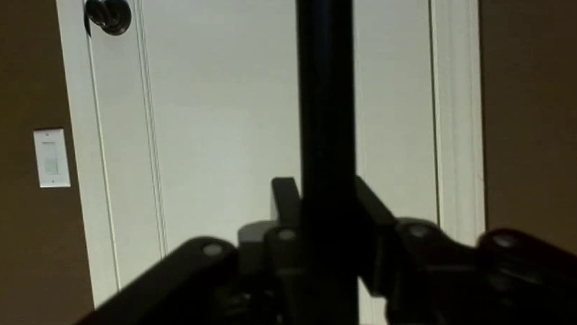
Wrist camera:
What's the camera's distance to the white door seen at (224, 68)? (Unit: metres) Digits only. 0.878
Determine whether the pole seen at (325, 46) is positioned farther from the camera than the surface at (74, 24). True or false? false
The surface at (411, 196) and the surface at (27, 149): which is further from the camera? surface at (27, 149)
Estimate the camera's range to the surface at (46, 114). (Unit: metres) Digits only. 0.984
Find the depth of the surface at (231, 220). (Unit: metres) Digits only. 0.920
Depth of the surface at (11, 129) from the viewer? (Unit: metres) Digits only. 1.013
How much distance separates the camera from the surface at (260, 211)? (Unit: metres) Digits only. 0.904
